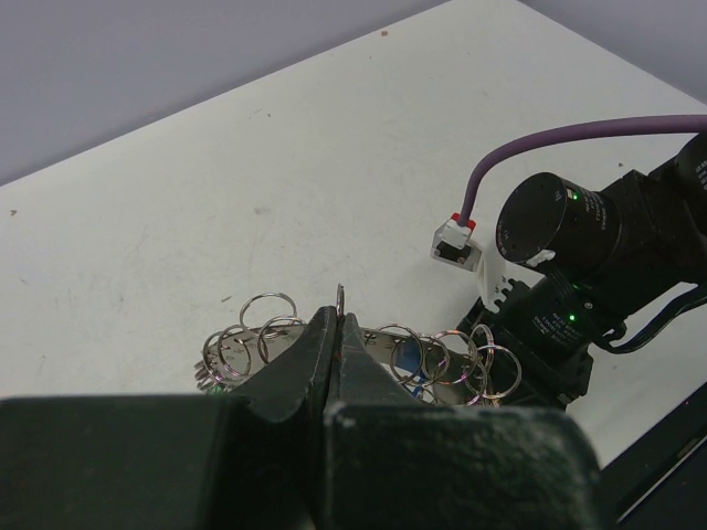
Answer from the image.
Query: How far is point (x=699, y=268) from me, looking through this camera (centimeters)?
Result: ~23.1 centimeters
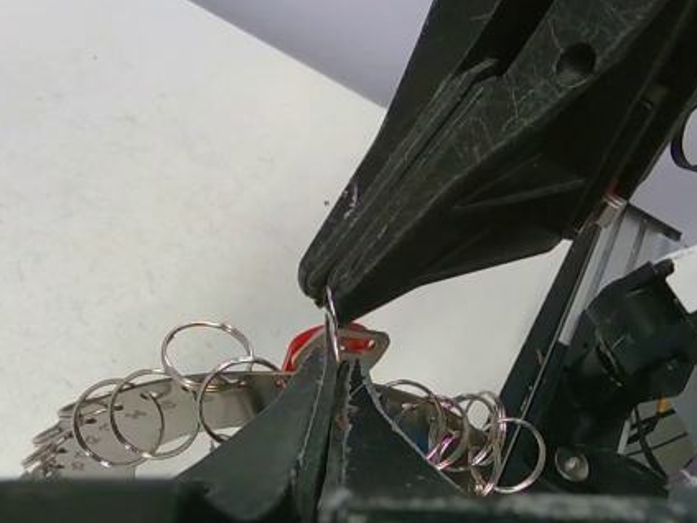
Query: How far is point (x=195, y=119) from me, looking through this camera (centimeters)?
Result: ~69.9 centimeters
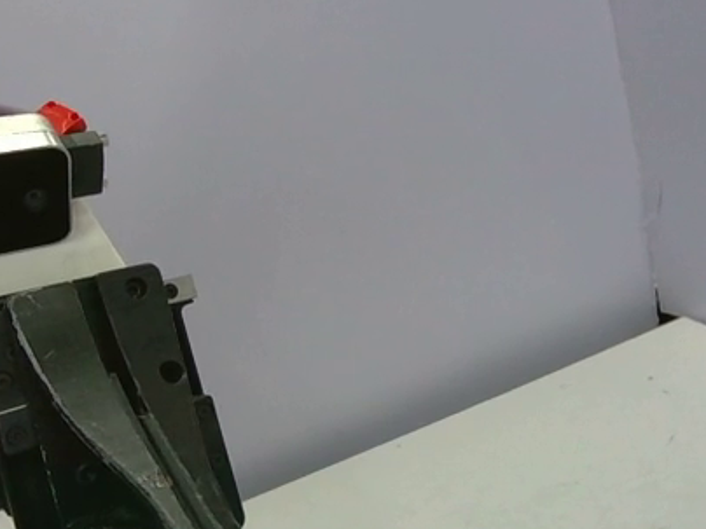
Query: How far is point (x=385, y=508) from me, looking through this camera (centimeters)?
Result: ~72.7 centimeters
